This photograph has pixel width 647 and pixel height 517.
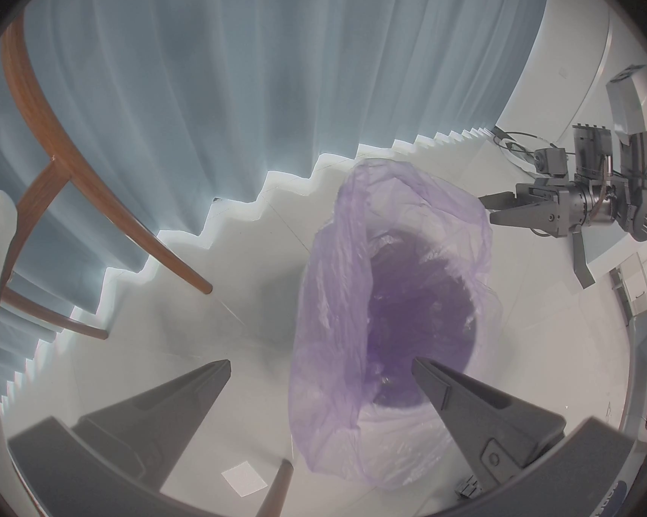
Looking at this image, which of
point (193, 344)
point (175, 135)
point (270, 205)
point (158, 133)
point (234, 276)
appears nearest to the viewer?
point (158, 133)

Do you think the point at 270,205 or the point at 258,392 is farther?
the point at 270,205

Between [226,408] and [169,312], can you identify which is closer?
[226,408]

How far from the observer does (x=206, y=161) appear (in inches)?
16.06

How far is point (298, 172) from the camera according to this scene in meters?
0.588

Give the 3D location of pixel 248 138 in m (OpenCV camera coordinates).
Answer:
(-0.176, -0.287, 0.401)

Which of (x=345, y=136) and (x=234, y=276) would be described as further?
(x=345, y=136)

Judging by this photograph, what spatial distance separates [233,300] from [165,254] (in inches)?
7.83

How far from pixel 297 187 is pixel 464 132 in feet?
4.563

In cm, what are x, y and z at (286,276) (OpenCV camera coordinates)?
(-8.8, 4.3, 46.4)

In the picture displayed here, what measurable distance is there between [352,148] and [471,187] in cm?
59.8

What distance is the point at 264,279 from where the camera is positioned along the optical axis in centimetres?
45.4

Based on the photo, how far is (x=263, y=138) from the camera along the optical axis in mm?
459

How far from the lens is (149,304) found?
1.265 feet

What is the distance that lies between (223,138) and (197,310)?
1.309ft

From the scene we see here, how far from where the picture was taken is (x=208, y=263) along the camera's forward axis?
45.9cm

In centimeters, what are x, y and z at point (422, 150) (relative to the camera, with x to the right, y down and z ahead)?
(49.8, -54.5, 84.7)

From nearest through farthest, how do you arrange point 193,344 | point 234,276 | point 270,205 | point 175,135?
point 175,135
point 193,344
point 234,276
point 270,205

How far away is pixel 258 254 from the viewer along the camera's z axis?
0.487m

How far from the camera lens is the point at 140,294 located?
0.394 meters

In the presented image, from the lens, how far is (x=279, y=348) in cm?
37.9

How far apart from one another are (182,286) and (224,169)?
31.6cm

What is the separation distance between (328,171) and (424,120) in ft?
1.864
